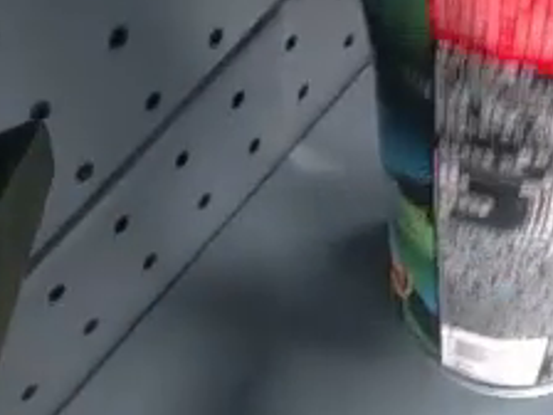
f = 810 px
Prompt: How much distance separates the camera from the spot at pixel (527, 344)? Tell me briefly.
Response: 16.8 cm from the camera.

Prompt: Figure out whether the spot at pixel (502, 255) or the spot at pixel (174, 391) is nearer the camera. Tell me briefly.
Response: The spot at pixel (502, 255).

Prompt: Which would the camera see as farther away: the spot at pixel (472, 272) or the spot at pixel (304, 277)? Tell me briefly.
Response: The more distant is the spot at pixel (304, 277).

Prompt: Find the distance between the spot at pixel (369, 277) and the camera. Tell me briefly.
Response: It's 23.8 cm away.

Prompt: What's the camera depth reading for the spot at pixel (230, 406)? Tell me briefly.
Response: That's 22.5 cm.

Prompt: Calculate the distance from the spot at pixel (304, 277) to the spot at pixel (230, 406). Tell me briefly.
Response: Straight line: 4.3 cm.

